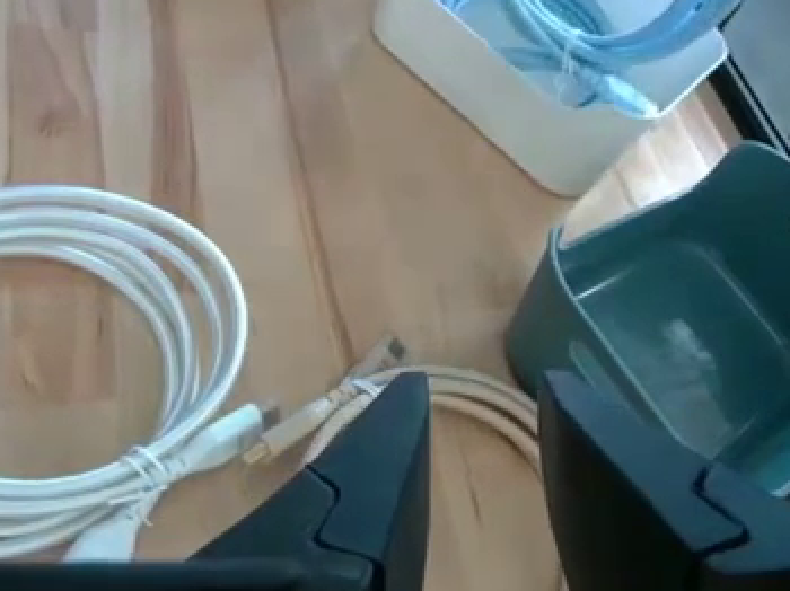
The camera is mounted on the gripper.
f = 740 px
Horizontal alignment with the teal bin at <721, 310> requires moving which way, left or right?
right
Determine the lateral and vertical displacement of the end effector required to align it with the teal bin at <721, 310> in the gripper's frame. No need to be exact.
16 cm right; 11 cm down
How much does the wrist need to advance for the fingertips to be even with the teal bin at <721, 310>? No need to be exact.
31 cm
